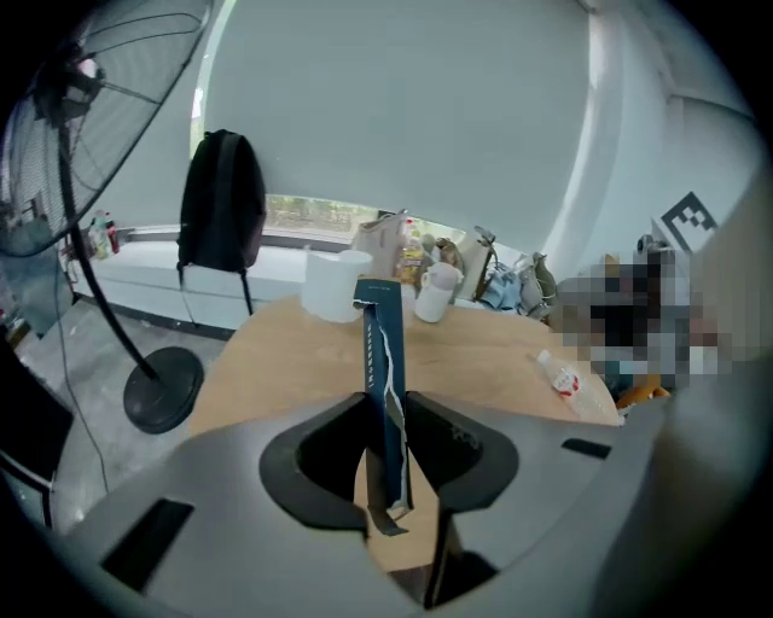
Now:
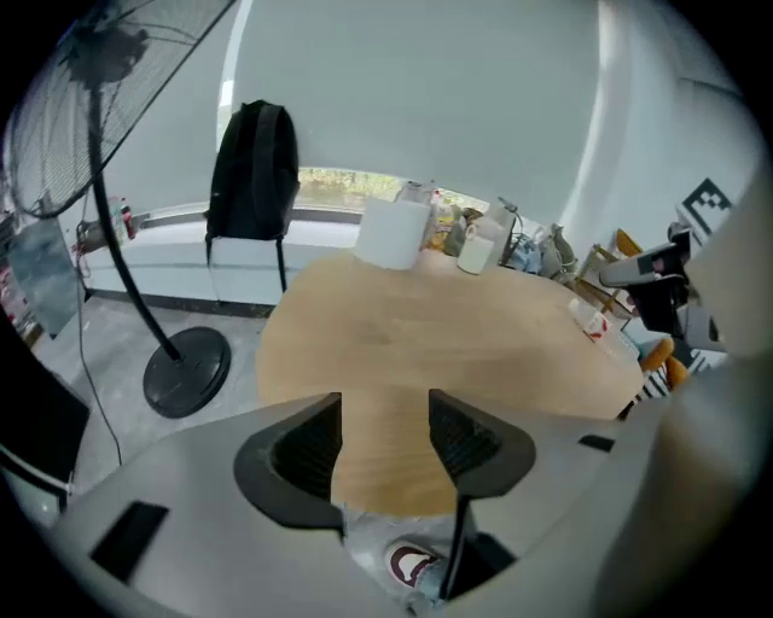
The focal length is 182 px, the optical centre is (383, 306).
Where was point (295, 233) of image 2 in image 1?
[265, 262]
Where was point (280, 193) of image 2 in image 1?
[240, 229]
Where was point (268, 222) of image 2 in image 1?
[231, 257]
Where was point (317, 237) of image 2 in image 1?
[284, 268]
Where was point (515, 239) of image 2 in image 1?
[492, 270]
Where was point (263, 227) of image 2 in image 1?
[227, 261]
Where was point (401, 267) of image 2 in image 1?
[341, 320]
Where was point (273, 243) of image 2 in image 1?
[238, 276]
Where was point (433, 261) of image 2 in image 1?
hidden
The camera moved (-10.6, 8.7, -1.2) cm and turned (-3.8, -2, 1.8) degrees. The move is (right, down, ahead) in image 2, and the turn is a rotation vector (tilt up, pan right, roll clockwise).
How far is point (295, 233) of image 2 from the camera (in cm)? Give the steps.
Match in image 1: (265, 262)
Lens distortion: too large to triangulate
Estimated depth ≈ 61.0 cm
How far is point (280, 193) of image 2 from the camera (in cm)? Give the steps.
Match in image 1: (240, 229)
Lens distortion: too large to triangulate
Estimated depth ≈ 47.6 cm
